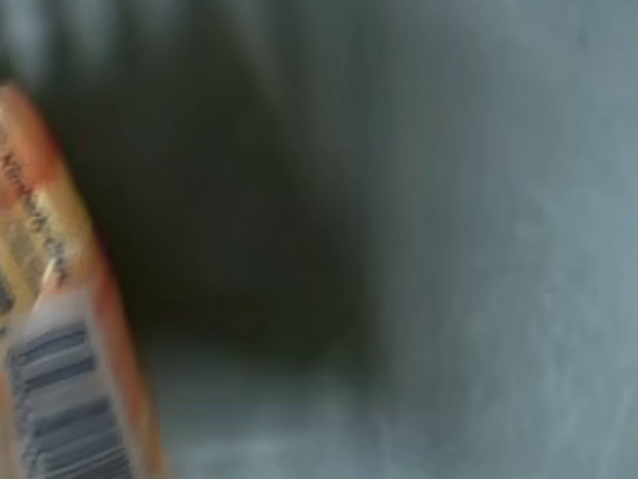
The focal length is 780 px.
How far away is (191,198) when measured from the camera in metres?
0.147

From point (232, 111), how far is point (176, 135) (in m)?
0.011

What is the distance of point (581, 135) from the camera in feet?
0.491

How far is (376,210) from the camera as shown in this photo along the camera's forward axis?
0.491 feet

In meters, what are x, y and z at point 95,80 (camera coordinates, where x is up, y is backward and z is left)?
(0.030, -0.142, 0.042)

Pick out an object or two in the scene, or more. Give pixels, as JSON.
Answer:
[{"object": "orange carton", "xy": [13, 374]}]

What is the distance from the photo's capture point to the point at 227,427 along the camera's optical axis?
0.152 metres

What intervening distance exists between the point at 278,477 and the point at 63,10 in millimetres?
98

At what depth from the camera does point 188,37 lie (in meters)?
0.142

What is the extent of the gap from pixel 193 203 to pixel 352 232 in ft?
0.099

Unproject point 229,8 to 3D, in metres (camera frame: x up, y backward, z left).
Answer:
(0.042, -0.142, 0.016)

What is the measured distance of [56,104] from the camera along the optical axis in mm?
141

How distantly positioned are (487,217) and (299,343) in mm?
41

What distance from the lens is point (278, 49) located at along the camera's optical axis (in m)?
0.144

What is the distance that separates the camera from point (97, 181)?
0.473 ft
